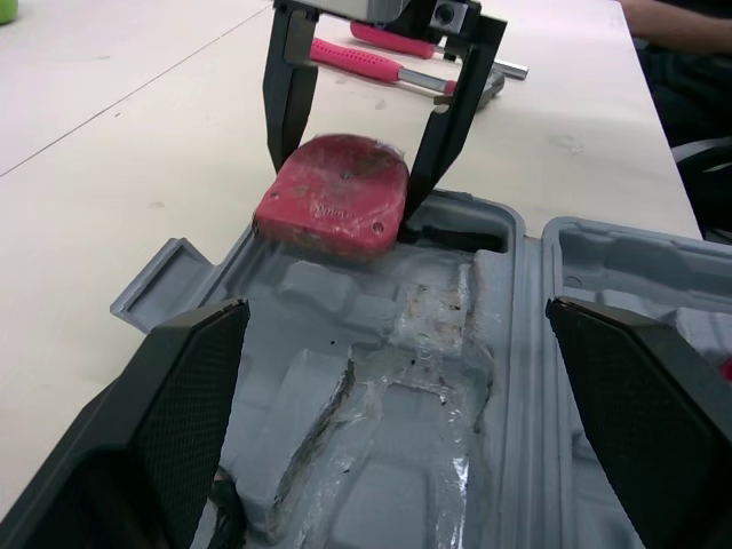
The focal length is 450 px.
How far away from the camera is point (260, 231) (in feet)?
0.620

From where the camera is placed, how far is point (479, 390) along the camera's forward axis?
6.25 inches

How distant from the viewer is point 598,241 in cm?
20.0

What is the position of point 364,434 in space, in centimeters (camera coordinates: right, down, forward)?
(0.0, 5.2, 14.8)

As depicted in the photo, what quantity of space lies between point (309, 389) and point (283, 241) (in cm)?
7.0

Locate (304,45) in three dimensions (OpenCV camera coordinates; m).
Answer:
(-0.026, -0.099, 0.192)

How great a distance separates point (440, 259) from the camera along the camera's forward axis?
0.686 feet

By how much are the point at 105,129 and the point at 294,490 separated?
272 millimetres

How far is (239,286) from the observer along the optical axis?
0.182m

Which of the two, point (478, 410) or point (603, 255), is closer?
point (478, 410)

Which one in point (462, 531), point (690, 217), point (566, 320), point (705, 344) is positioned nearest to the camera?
point (566, 320)

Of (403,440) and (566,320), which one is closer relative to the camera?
(566,320)

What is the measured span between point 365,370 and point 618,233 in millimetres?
128

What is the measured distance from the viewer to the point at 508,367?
0.154m

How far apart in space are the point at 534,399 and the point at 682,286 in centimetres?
10.8

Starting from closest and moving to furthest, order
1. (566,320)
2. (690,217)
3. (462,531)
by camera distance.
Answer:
(566,320) → (462,531) → (690,217)

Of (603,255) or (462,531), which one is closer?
(462,531)

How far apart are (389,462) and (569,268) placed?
0.124m

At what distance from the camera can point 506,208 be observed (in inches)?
8.35

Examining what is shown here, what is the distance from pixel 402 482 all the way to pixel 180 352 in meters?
0.095

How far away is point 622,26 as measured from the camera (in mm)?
712

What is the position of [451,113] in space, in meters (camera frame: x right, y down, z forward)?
(0.034, -0.065, 0.180)

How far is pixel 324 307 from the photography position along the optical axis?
177 millimetres
